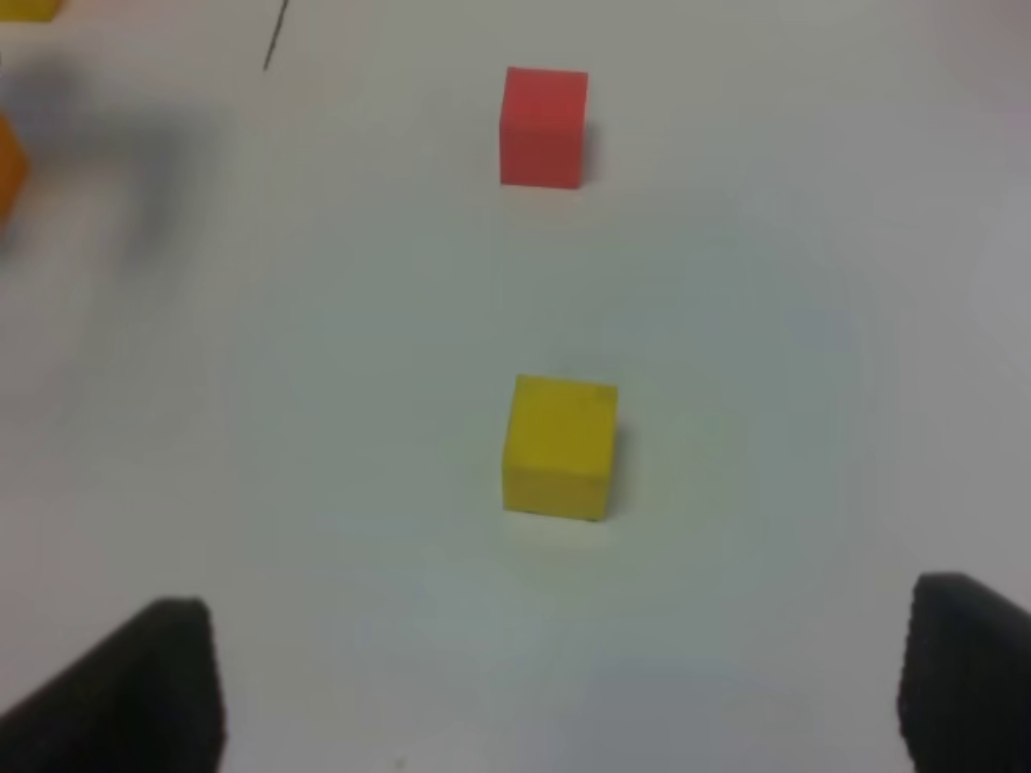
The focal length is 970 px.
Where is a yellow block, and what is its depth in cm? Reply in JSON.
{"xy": [558, 448], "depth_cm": 36.1}
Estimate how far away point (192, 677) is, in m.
0.111
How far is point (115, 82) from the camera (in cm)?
55.0
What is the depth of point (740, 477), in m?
0.393
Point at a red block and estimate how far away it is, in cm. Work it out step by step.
Location: (545, 124)
Edge pixels: (538, 185), (546, 70)
Span in the image = sqrt((546 - 538)**2 + (185 - 70)**2) = 115 px
Real span ~ 5.6 cm
Depth = focal length * real span / span in the image = 970 * 5.6 / 115 = 47.2 cm
